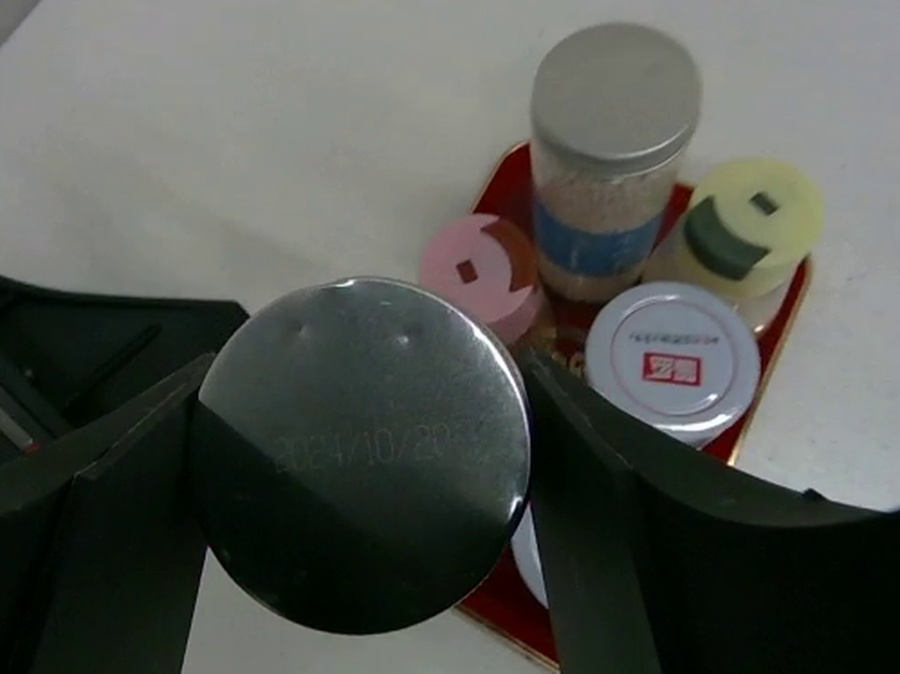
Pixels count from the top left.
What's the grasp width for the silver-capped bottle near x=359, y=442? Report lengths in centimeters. 5.3 centimeters.
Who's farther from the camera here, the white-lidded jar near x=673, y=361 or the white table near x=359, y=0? The white table.
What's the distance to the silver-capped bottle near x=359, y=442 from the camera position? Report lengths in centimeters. 10.8 centimeters.
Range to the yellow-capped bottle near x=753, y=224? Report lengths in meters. 0.262 meters.
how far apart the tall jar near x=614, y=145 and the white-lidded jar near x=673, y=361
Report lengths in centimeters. 8.4 centimeters.
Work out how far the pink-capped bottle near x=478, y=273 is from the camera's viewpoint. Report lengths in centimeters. 27.6 centimeters.
